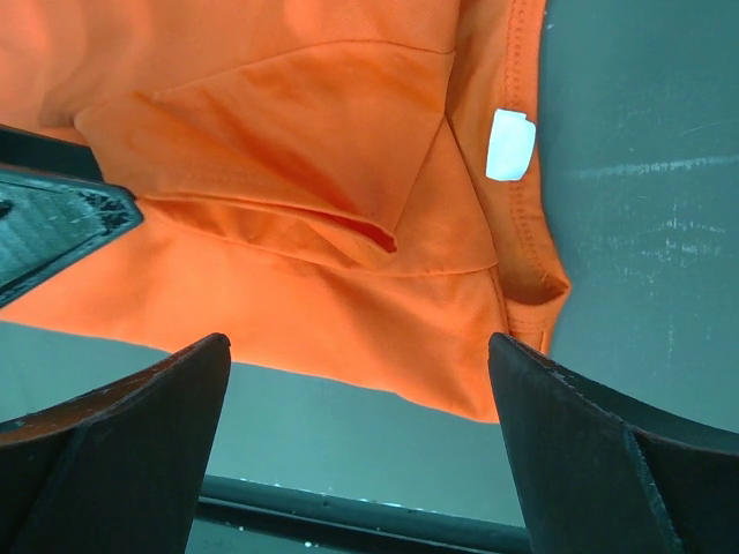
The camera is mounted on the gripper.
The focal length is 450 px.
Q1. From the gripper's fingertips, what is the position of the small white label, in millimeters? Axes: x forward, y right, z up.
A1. (31, 61, 79)

